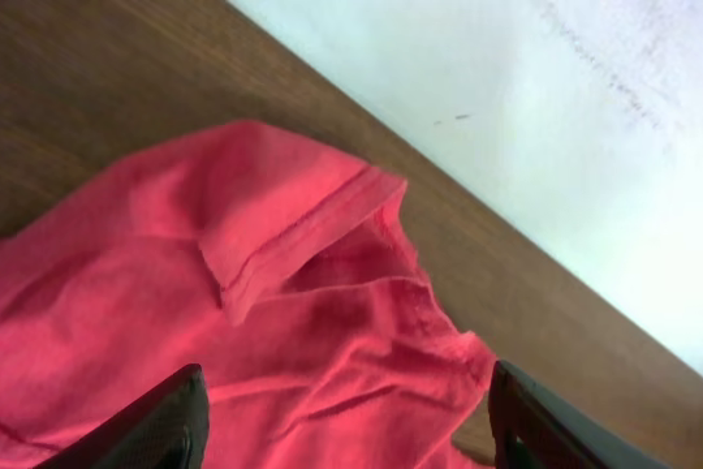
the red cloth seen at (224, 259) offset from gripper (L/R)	3.8 centimetres left
